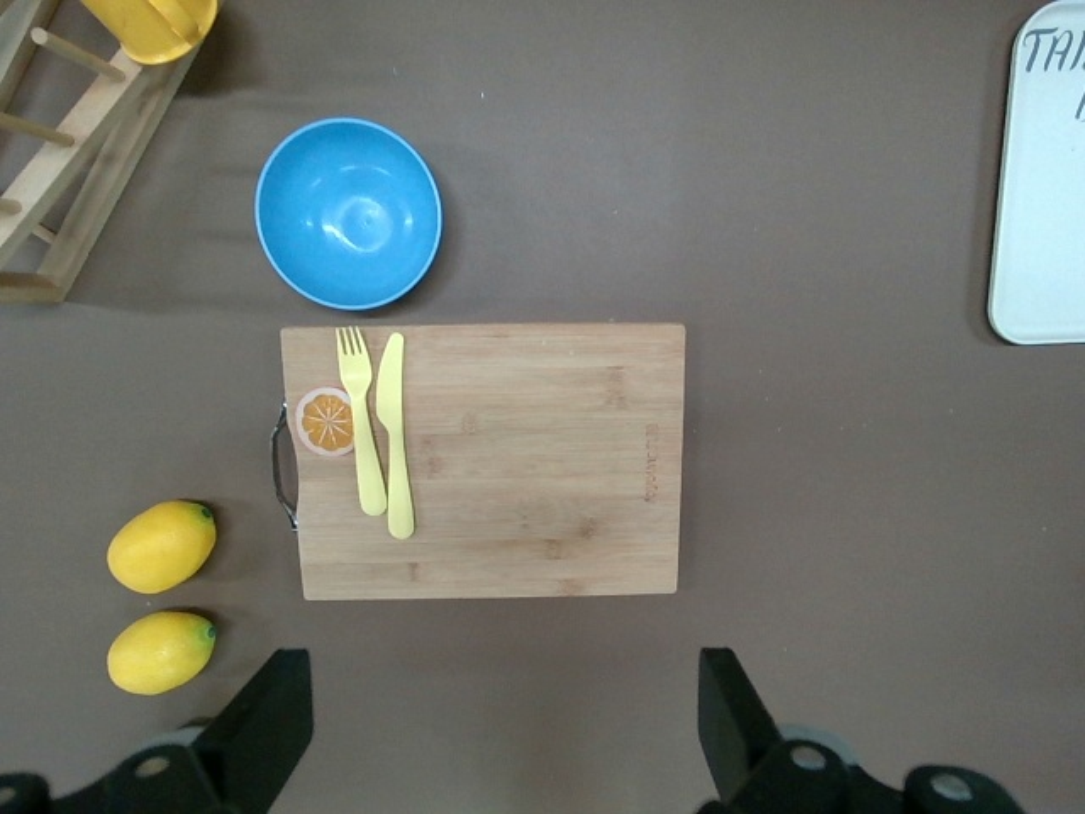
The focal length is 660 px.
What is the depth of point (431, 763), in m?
0.622
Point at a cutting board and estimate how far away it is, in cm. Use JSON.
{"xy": [545, 428], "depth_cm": 54.9}
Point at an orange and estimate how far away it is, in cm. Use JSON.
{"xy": [326, 423], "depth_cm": 54.0}
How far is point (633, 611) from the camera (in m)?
0.598
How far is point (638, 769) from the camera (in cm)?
63.0
